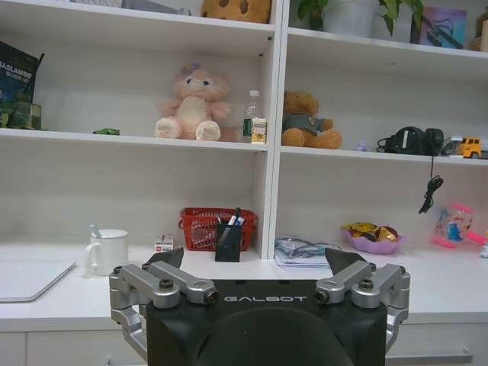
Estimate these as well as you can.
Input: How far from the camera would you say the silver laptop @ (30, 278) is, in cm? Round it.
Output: 65 centimetres
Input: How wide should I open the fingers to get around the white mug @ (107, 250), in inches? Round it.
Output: 4 inches
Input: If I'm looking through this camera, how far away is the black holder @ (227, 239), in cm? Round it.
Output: 86 centimetres
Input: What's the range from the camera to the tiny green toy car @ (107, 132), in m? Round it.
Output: 0.88 metres
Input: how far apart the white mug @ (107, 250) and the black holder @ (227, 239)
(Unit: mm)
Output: 317 millimetres
